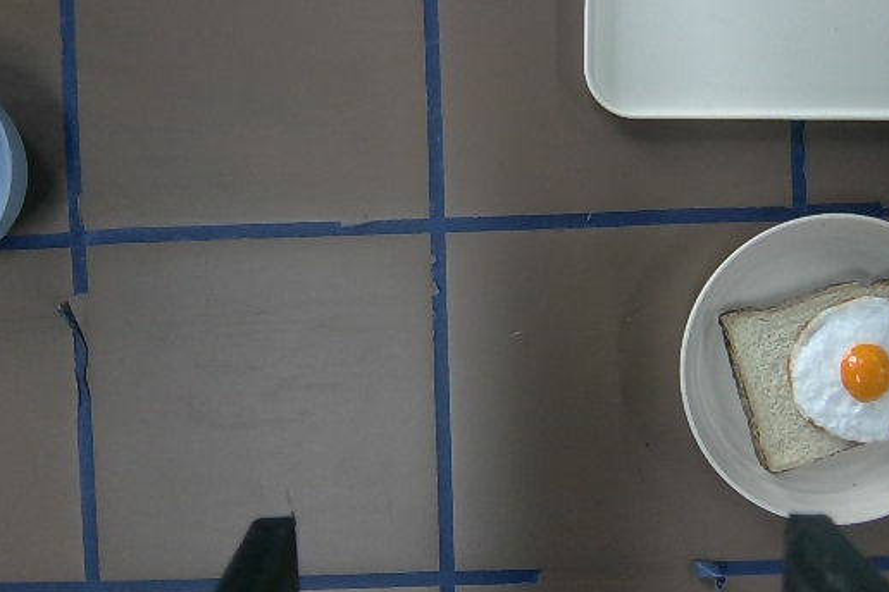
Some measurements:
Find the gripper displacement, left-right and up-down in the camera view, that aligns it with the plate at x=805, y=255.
0.202m to the right, 0.014m up.
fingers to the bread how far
Approximately 0.389m.
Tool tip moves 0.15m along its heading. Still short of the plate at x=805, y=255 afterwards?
Yes.
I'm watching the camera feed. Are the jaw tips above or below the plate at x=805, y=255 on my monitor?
Below.
